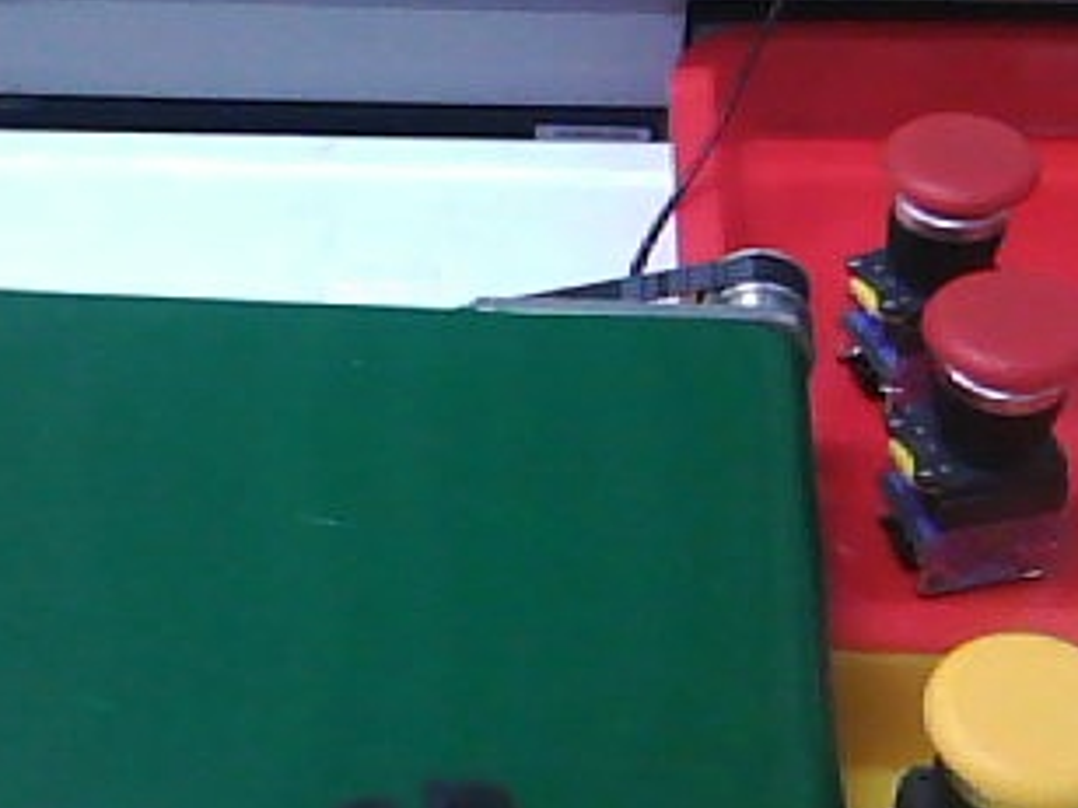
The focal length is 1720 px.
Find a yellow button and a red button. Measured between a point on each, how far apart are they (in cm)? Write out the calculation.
Yellow button: at (1030, 718), depth ≈ 30.6 cm
Red button: at (960, 166), depth ≈ 42.3 cm
Offset in the image plane ≈ 12.0 cm
Depth offset = 42.3 - 30.6 = 11.7 cm
Total distance = sqrt(offset in the image plane^2 + depth offset^2) = sqrt(12.0^2 + 11.7^2) = 16.8 cm
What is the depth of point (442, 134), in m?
0.578
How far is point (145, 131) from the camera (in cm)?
58.5
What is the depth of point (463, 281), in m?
0.521
